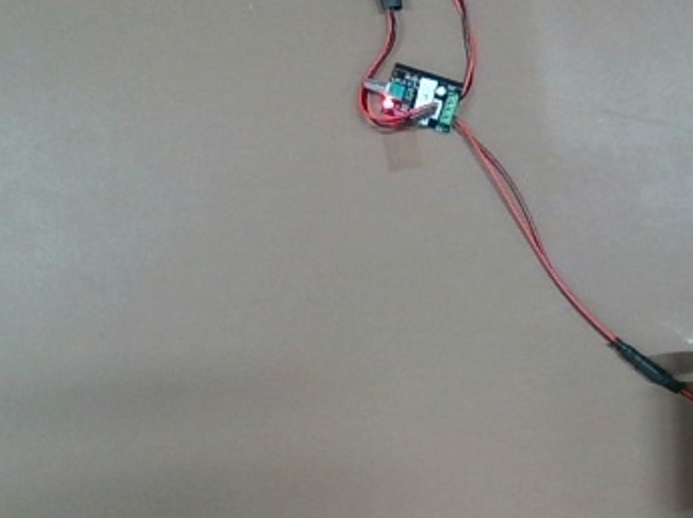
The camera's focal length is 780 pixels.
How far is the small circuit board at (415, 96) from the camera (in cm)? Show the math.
Physical size ~ 5.0 cm
Edges: (386, 87), (457, 109)
Size in pixels = sqrt((457 - 386)**2 + (109 - 87)**2) = 74 px
Depth = focal length * physical size / size in pixels = 780 * 5.0 / 74 = 52.7 cm
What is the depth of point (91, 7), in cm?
53.2
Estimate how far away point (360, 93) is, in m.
0.533
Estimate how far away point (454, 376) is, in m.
0.558
